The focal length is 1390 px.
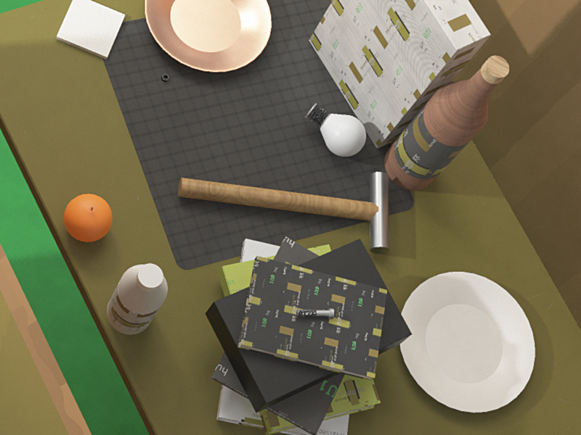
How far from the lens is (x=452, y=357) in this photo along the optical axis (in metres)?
1.862

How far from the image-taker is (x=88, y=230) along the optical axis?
5.705 feet

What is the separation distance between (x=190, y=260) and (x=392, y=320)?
27.5 centimetres

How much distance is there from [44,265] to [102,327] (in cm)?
95.3

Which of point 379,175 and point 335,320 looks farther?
point 379,175

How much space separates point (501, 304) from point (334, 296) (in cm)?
29.4

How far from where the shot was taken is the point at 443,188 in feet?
6.431

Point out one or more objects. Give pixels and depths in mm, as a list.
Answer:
- book [313,335]: 1699 mm
- plate [468,342]: 1877 mm

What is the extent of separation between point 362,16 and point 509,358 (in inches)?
19.70

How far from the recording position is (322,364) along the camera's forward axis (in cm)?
168.8

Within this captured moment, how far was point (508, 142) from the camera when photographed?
2396 millimetres

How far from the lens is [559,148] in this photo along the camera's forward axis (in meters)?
2.275

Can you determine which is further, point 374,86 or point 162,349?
point 374,86

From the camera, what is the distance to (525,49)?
2.259 meters

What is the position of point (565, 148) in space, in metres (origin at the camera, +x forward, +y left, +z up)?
(2.261, -0.446, 0.112)

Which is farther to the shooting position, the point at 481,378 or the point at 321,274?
the point at 481,378

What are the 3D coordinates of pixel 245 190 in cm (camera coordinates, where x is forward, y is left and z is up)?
(184.3, 6.0, 3.6)

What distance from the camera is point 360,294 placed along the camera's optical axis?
173.7 cm
